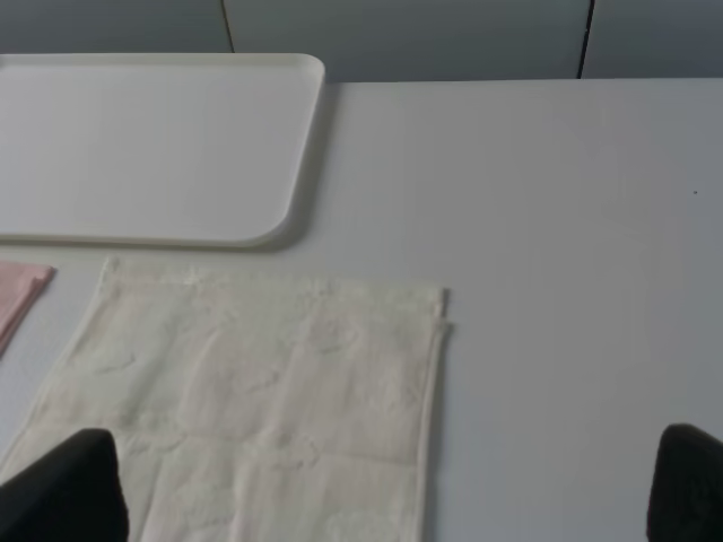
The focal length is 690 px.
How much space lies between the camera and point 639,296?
0.46 metres

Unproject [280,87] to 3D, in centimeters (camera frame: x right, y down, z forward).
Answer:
(-7.5, -16.7, 61.6)

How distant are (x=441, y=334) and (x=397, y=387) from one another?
0.05 meters

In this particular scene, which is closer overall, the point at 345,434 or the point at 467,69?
the point at 345,434

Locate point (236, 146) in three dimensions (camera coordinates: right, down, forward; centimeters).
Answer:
(-10.5, -10.6, 56.9)

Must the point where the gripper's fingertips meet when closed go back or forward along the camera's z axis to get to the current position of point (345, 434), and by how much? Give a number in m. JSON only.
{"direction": "forward", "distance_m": 0.281}

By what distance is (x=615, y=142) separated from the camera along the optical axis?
0.55m

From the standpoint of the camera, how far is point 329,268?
484 mm

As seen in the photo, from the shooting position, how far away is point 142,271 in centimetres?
48.9

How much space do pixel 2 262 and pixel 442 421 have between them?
33.2 cm

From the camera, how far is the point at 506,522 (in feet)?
1.21

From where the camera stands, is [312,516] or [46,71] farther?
[46,71]

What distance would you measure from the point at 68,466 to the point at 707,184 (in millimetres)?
520

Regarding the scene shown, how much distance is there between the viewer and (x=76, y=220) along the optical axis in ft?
1.72

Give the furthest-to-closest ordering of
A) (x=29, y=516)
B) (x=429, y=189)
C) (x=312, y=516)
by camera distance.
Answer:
1. (x=429, y=189)
2. (x=312, y=516)
3. (x=29, y=516)

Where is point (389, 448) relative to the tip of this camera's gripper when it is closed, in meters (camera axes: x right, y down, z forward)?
(0.012, 0.070, 0.274)

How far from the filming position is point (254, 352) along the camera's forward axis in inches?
17.37

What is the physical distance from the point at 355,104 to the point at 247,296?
0.714 feet

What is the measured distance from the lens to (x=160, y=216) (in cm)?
52.3

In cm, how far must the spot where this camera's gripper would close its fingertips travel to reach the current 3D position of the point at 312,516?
27.3

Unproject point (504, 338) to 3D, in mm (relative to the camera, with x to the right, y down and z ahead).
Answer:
(90, 41, 441)

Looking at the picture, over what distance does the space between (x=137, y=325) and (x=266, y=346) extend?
8.9 cm

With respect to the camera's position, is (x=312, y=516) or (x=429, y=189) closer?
(x=312, y=516)

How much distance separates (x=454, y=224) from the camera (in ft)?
1.66

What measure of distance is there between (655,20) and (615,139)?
151mm

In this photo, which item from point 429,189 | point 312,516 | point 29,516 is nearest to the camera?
point 29,516

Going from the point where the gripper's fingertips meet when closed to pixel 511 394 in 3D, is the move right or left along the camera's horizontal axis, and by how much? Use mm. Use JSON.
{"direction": "right", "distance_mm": 86}
